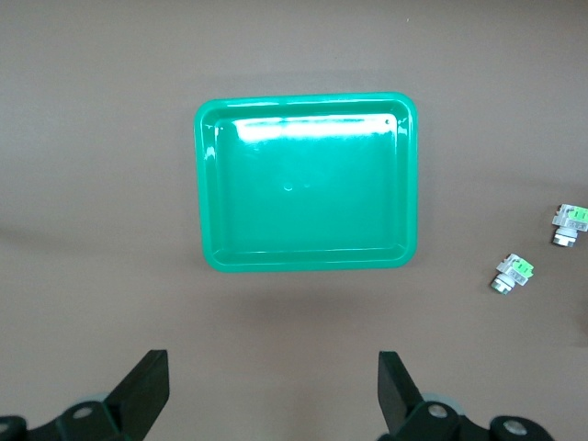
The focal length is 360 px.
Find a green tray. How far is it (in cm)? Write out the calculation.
Location: (307, 178)
Edge pixels: (198, 185), (416, 179)
Apparent span = sqrt((416 - 198)^2 + (185 - 179)^2) = 218 px
Actual span: about 33.1 cm
Depth = focal length * actual span / apparent span = 360 * 33.1 / 218 = 54.7 cm
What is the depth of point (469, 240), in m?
0.57
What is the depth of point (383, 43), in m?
0.54
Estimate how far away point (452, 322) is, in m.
0.59
